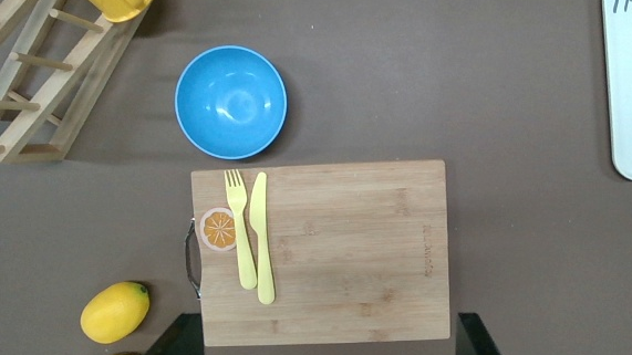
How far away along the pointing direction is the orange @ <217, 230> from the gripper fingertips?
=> about 15.3 inches
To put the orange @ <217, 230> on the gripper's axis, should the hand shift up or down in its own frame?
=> down
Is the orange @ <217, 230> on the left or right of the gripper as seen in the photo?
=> left
